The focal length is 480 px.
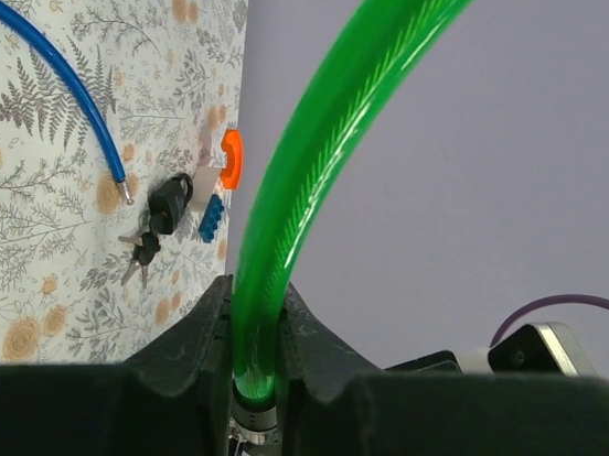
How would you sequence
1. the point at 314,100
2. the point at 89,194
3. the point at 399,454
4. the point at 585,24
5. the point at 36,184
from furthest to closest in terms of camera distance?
the point at 585,24 → the point at 89,194 → the point at 36,184 → the point at 314,100 → the point at 399,454

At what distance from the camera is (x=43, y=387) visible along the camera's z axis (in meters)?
0.032

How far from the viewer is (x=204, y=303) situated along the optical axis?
0.112 m

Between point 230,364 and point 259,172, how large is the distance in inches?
30.48

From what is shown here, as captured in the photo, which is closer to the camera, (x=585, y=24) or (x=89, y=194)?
(x=89, y=194)

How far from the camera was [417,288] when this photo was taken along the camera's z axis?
83.6cm

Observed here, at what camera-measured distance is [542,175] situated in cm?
77.7

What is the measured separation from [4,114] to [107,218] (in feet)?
0.559

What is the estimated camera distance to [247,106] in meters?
0.862

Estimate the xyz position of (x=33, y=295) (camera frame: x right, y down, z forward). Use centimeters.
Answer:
(-24.1, 6.1, 40.0)

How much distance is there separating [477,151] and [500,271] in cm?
19.9

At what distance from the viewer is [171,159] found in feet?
2.025

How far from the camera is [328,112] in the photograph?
75 mm

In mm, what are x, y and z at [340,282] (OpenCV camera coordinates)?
(62, 98, 863)

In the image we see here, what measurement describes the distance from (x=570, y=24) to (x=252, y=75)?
0.509 meters

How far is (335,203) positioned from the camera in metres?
0.850

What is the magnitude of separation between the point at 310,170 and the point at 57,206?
1.326ft

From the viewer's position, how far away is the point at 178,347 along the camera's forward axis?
0.278 feet

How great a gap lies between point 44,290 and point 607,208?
2.567 ft

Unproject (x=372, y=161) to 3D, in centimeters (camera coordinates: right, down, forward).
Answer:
(11.4, -11.5, 83.0)

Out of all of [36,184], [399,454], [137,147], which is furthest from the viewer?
[137,147]

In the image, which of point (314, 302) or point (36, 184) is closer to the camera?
point (36, 184)
